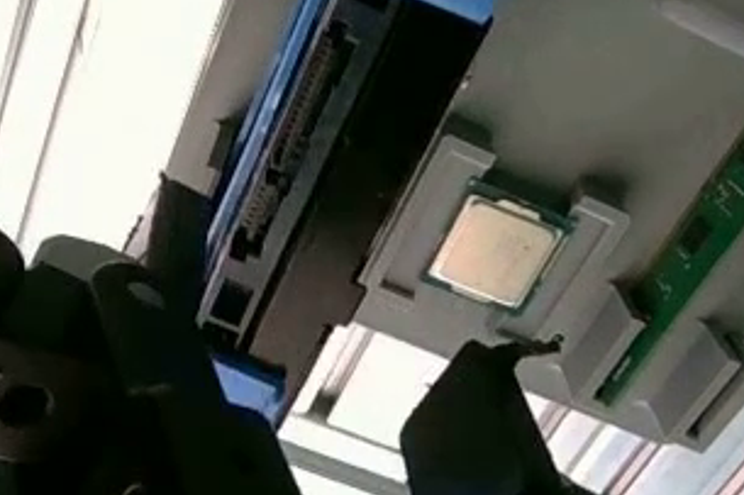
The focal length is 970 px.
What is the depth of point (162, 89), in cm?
29.7
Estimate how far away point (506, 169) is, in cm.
29.5
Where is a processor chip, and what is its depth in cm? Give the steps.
Location: (493, 254)
Edge pixels: (472, 296), (521, 206)
Size in pixels = sqrt((521 - 472)**2 + (296 - 206)**2) = 102 px
Actual size ~ 3.2 cm
Depth = focal length * actual size / size in pixels = 970 * 3.2 / 102 = 30.4 cm
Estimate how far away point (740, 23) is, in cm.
14.2
